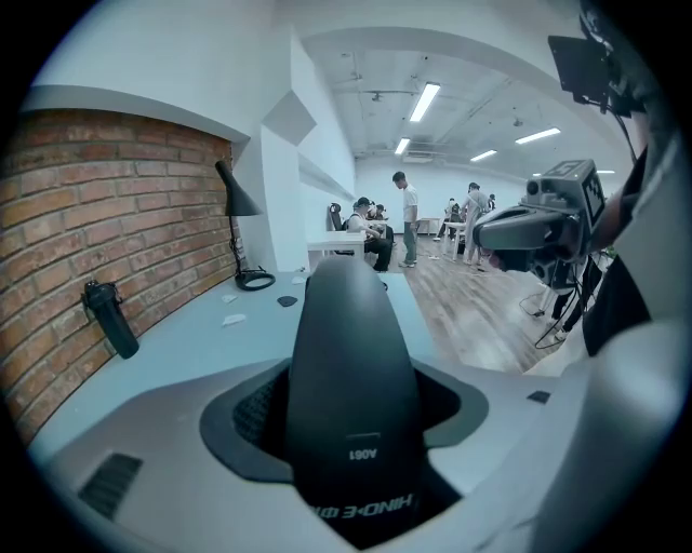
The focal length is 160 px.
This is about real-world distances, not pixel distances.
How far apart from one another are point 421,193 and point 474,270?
150.11 inches

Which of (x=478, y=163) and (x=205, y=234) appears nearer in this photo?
(x=205, y=234)

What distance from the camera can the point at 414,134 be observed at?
369.0 centimetres

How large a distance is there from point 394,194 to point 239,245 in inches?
228.38

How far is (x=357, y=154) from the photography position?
507.8 cm

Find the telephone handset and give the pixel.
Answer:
(110,320)

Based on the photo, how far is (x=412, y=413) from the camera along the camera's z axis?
0.209ft

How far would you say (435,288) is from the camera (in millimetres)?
2130

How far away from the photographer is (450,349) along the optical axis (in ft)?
3.713

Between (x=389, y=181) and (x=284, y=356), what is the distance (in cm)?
629.1

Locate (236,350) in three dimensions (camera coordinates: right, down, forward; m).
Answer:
(-0.234, 0.165, 0.296)

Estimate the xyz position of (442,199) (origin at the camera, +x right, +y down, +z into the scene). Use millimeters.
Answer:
(3544, -2730, 5077)

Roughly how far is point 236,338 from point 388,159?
656.5 cm

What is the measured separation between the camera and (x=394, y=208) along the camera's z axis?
546.2 cm

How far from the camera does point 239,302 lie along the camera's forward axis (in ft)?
1.575

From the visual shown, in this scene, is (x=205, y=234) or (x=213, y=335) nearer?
(x=213, y=335)

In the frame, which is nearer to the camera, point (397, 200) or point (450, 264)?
point (450, 264)

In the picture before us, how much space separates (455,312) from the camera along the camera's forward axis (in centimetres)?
157.2
